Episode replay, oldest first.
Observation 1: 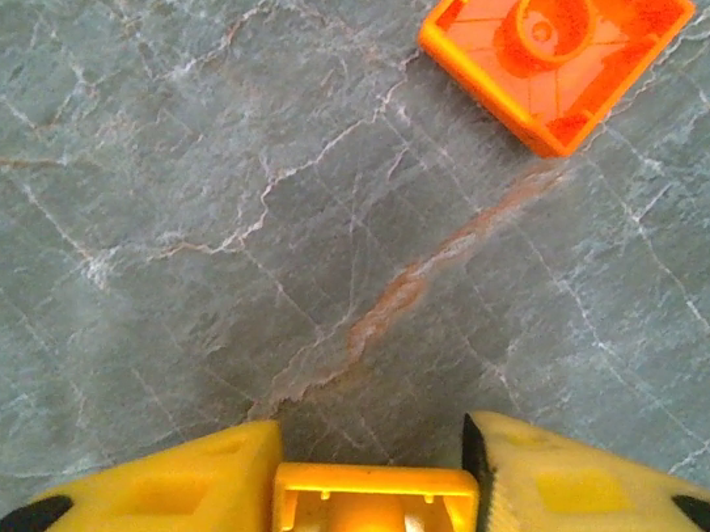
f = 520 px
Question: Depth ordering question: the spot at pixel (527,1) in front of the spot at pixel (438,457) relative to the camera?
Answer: Yes

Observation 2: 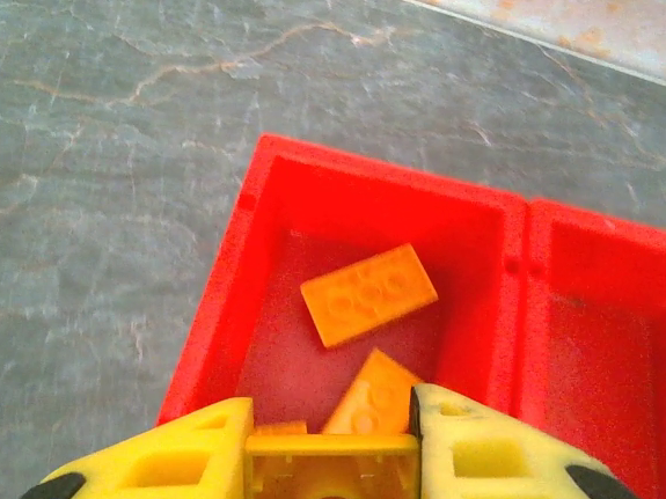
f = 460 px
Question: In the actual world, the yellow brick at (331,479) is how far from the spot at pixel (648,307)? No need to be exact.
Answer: 241 millimetres

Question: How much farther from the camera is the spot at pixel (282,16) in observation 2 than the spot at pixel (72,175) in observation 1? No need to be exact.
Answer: 238 millimetres

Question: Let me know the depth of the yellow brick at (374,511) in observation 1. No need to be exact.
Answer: 83 millimetres

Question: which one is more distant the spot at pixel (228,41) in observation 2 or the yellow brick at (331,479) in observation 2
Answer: The spot at pixel (228,41) in observation 2

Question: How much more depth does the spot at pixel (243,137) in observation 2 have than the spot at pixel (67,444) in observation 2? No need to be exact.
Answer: 73 millimetres

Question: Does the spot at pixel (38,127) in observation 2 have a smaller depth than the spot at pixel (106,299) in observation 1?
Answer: No

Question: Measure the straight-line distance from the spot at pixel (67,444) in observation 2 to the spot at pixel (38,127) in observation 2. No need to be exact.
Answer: 190 millimetres

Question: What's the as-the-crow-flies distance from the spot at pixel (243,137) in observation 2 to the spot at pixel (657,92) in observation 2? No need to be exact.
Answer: 304 millimetres

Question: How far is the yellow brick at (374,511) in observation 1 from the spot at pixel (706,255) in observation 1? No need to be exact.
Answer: 80 millimetres

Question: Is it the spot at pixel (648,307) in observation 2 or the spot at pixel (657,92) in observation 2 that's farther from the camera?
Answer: The spot at pixel (657,92) in observation 2

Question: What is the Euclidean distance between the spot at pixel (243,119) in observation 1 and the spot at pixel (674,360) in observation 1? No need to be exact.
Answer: 97 millimetres

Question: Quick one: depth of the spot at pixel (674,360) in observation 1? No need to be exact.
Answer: 102 millimetres

